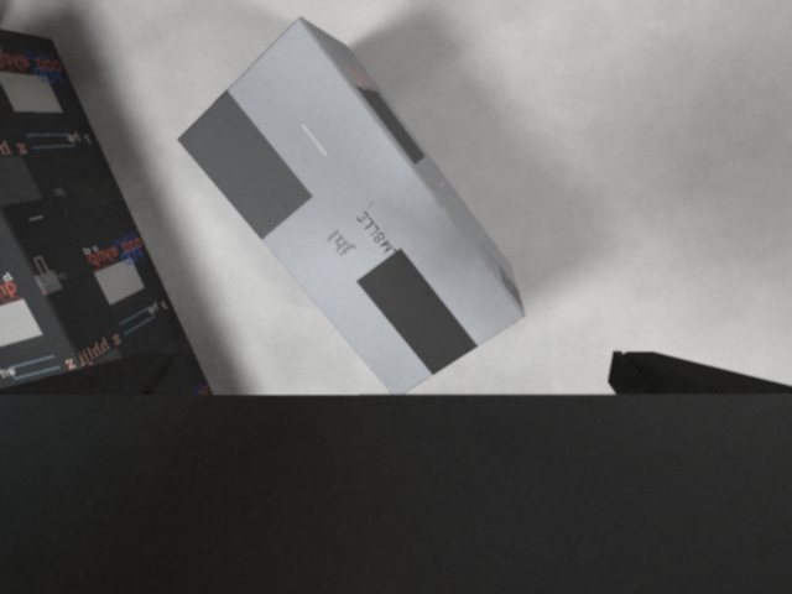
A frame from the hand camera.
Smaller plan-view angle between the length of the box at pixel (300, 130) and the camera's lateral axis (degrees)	51°
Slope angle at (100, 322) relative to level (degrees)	90°
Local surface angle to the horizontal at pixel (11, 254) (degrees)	0°
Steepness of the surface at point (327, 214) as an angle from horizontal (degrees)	0°
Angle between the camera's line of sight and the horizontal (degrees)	70°
